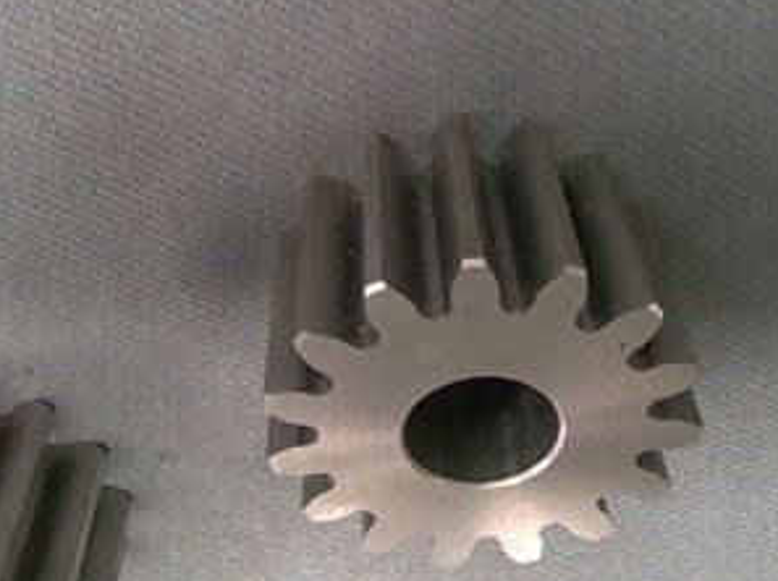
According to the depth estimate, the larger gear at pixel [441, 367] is 9.4 centimetres from the camera.
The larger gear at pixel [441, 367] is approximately 3.7 centimetres in width.
